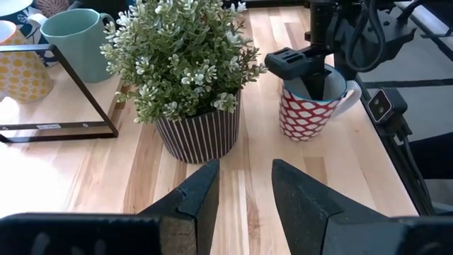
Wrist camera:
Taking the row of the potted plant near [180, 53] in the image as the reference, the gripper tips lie below it.
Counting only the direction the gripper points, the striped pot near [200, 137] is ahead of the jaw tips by 7.1 inches.
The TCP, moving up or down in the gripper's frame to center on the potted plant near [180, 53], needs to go 1.9 inches up.
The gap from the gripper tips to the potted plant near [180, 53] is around 5.9 inches.
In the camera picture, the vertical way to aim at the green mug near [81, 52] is up.
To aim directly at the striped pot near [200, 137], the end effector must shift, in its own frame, down.
